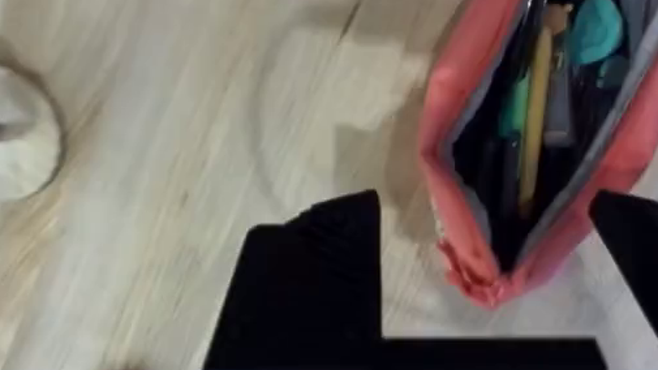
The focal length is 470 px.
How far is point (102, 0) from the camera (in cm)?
32.8
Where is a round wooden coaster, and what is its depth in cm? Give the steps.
Pixel: (12, 130)
Opposite edges: (13, 72), (13, 198)
Size in pixels = 198 − 72 = 126 px
Actual size ≈ 9.3 cm
Distance from the camera = focal length × actual size ÷ size in pixels = 470 × 9.3 ÷ 126 = 34.7 cm
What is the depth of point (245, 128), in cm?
33.4
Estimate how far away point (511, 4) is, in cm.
23.2
